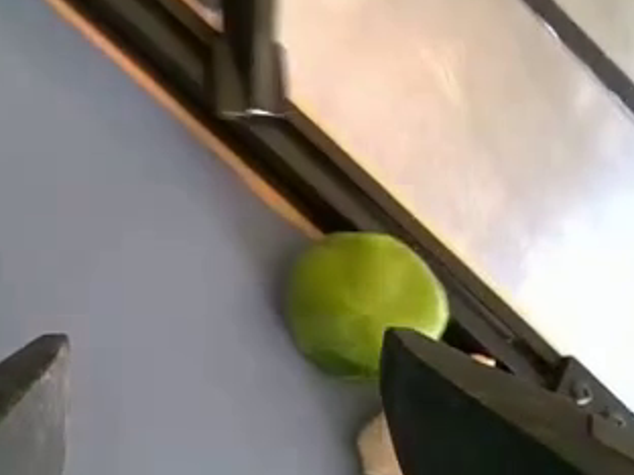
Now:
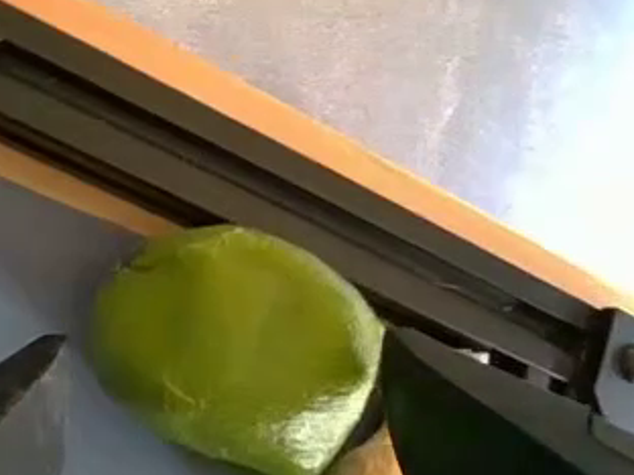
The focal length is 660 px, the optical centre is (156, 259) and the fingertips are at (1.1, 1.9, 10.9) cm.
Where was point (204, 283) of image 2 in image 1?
[369, 257]
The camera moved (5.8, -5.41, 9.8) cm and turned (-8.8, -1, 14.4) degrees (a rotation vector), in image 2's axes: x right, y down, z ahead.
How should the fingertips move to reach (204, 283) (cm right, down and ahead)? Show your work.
In image 1: (369, 257)
Lens distortion: small
Without the rotation = (369, 257) rotated by (8.8, 1, -14.4) degrees = (366, 99)
Disparity in y = 99 - 283 = -184 px
Pixels from centre = 99 - 259 = -160 px
Depth = (focal length * move down - pixels from centre * move ahead) / disparity = (660 * (-5.41) - (-160) * 9.8) / (-184) = (-3570.6 - (-1568)) / (-184) = -2002.6 / (-184) = 10.9 cm
Right of the camera = (x - centre x) * depth / focal length = (204 - 156) * 10.9 / 660 = 0.8 cm
Down from the camera = (y - centre y) * depth / focal length = (283 - 259) * 10.9 / 660 = 0.4 cm
Offset = (right, down, depth) - fingertips = (0.8, 0.4, 10.9) - (1.1, 1.9, 10.9) = (-0.3, -1.5, 0.0) cm
Would closing now pinch that exact spot? maybe
